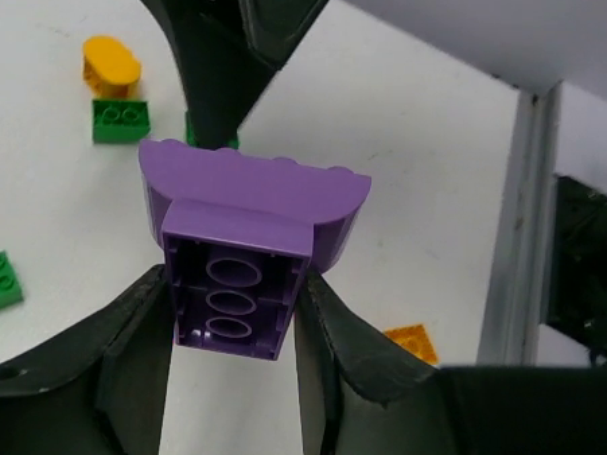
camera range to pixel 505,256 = 530 mm
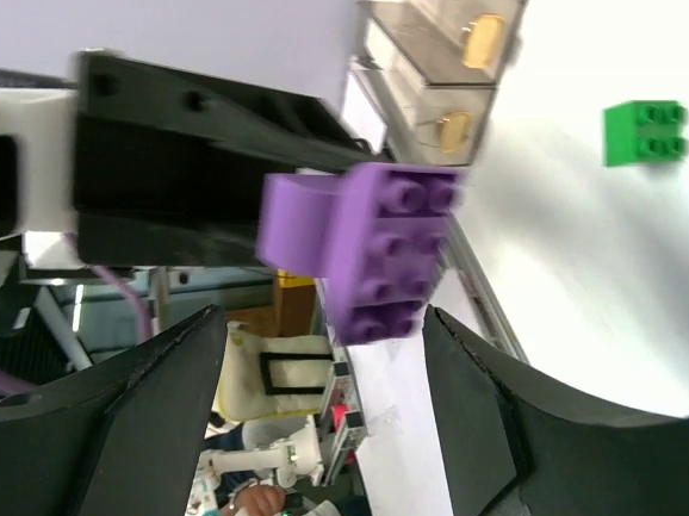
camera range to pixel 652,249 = 265 mm
